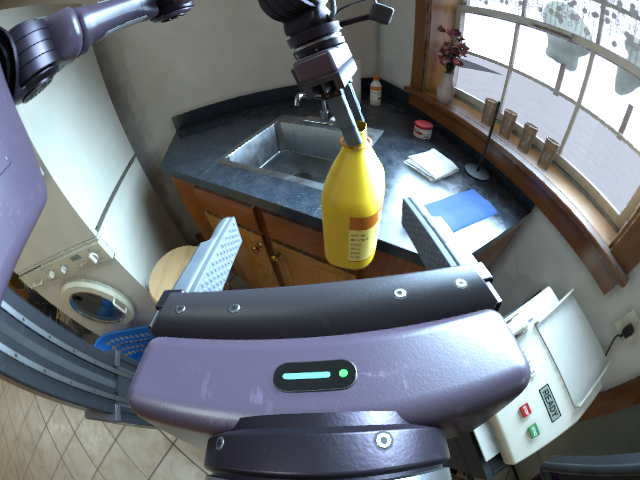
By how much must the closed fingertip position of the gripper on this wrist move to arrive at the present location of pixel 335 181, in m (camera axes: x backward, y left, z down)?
(-0.188, -0.023, -0.070)

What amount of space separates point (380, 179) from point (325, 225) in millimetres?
114

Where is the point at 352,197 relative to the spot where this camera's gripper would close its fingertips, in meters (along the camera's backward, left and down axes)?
(-0.184, -0.046, -0.046)

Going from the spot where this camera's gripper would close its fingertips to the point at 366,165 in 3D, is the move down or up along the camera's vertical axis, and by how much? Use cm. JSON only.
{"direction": "up", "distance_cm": 9.1}

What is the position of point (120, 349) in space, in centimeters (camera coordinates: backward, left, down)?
(-111.3, 125.1, 68.6)

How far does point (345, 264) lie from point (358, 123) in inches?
9.65

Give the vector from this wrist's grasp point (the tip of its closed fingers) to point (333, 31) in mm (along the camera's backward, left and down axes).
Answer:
(-52, -16, -224)

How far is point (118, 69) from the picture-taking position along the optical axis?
2.522 ft

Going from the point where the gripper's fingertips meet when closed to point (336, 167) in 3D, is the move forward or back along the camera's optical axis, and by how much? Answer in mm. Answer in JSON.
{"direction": "forward", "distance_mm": 187}

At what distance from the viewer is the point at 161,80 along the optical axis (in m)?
0.923

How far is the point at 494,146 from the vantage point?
2.111ft

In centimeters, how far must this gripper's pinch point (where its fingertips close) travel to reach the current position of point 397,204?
52.0

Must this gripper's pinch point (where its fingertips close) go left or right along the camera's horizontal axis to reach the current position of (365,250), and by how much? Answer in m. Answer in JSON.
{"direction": "right", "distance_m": 0.078}

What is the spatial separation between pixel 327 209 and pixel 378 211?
77 mm

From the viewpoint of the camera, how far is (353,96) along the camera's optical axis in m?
0.310

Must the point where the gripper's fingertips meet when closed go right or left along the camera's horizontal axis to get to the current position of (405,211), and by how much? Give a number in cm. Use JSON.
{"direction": "right", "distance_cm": 5.4}

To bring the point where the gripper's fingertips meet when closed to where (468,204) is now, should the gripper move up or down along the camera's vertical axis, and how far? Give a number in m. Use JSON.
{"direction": "up", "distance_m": 0.086}

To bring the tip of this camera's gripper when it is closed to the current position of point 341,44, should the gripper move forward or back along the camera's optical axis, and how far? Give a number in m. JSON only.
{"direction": "forward", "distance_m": 0.070}

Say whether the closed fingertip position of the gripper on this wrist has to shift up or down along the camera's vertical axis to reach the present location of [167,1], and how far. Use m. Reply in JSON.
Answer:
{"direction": "up", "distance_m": 0.413}

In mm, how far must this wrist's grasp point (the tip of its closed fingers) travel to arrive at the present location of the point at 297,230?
578
